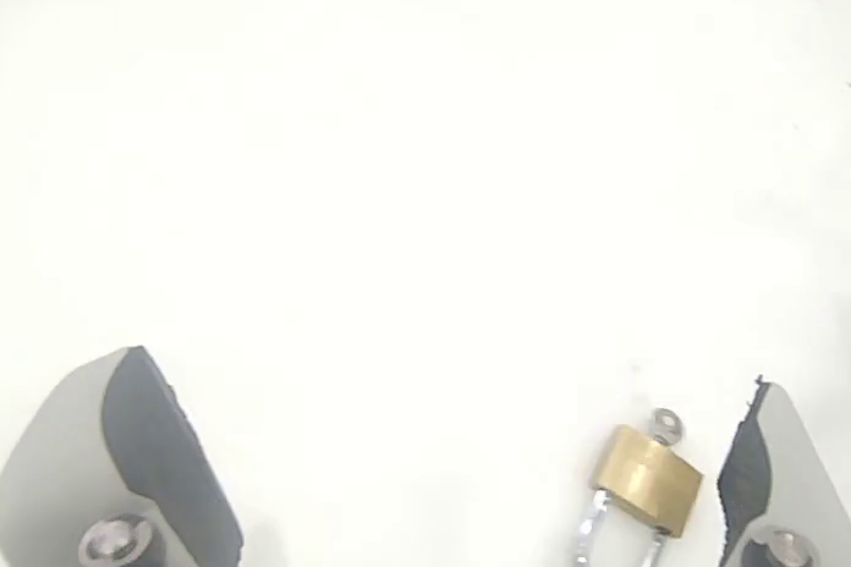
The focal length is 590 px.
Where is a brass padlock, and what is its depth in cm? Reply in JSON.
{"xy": [642, 474], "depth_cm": 26.0}
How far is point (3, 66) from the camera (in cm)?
28.7
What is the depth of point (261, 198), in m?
0.291
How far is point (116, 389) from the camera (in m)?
0.097
